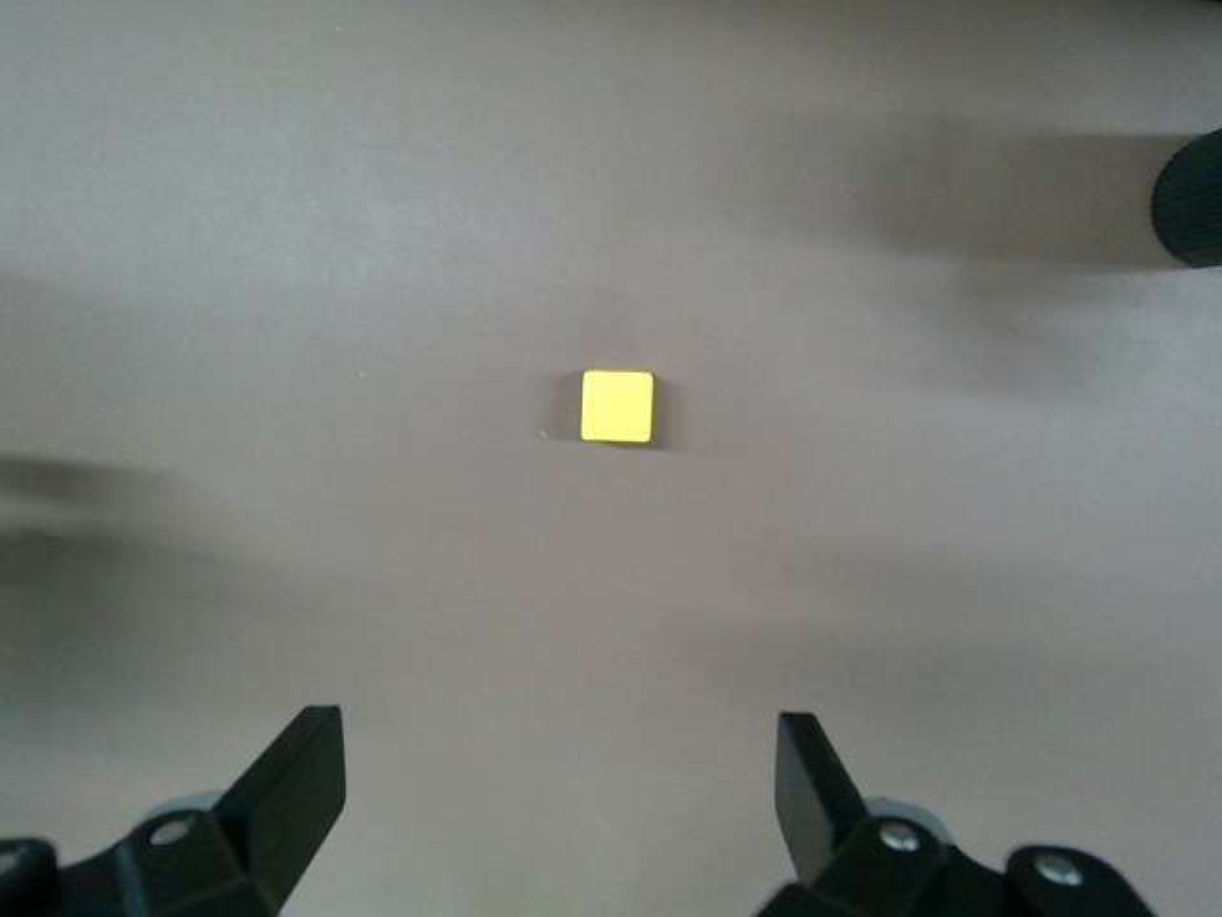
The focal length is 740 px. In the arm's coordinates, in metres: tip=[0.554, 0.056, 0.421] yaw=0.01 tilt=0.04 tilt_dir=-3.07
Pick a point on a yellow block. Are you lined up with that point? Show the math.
Yellow block: at (617, 396)
Spot straight below the gripper: (619, 473)
Offset right in the image ≈ 0.002 m
Offset up in the image ≈ 0.062 m
Image right, in the arm's axes = (cos(yaw), sin(yaw)) = (cos(0.01), sin(0.01)) = (1.000, 0.010)
Image up, in the arm's axes = (-sin(yaw), cos(yaw)) = (-0.010, 1.000)
Move = offset right × image right + offset up × image up = 0.002 × (1.000, 0.010) + 0.062 × (-0.010, 1.000) = (0.001, 0.062) m
New position = tip + move = (0.554, 0.056) + (0.001, 0.062) = (0.555, 0.118) m
Length of the move = √(0.001² + 0.062²) = 0.062 m
Lined up (within 0.02 m)? 0.062 ≥ 0.02, so no
